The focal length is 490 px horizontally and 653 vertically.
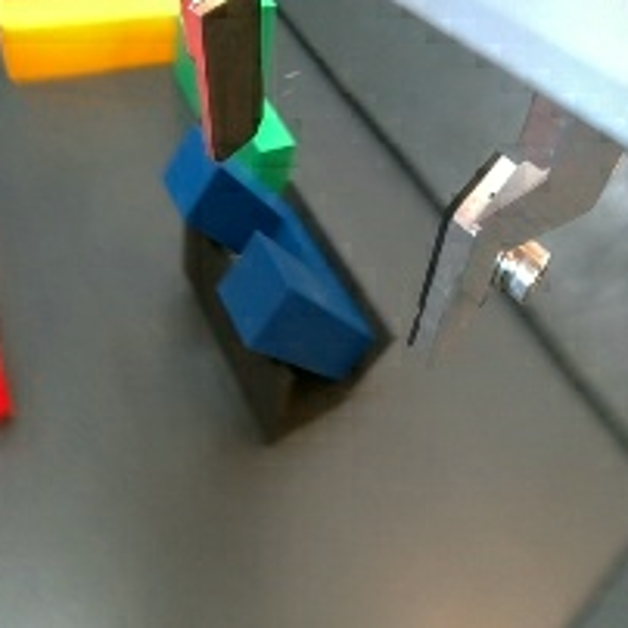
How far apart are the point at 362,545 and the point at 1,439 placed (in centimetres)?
19.5

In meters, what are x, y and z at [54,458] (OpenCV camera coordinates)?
(-0.135, 0.057, 0.246)

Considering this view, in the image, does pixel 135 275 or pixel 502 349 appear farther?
pixel 502 349

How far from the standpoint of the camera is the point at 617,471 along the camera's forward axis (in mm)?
339

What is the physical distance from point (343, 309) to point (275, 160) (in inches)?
4.95

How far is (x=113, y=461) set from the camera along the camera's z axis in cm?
25.3

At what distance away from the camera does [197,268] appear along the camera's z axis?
31.1 centimetres

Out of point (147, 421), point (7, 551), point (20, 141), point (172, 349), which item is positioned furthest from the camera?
point (20, 141)

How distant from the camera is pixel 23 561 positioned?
0.22 meters

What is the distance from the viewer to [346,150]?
1.508 ft

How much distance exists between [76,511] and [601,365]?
14.03 inches

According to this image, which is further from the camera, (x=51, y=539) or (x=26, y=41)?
(x=26, y=41)

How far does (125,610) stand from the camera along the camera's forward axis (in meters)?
0.22

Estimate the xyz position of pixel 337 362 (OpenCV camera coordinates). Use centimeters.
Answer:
(1.3, 2.1, 28.8)

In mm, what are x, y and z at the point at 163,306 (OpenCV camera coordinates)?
(-99, -4, 314)

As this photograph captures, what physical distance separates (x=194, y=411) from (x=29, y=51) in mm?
283

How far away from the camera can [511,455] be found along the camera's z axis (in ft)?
1.06

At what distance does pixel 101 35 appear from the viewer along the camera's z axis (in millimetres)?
413

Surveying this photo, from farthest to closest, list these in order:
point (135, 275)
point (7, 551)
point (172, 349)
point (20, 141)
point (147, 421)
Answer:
1. point (20, 141)
2. point (135, 275)
3. point (172, 349)
4. point (147, 421)
5. point (7, 551)

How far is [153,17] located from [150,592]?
0.37 m

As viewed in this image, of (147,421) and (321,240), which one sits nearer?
(147,421)

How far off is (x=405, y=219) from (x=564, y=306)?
13.4 cm

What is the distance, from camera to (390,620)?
24.8cm
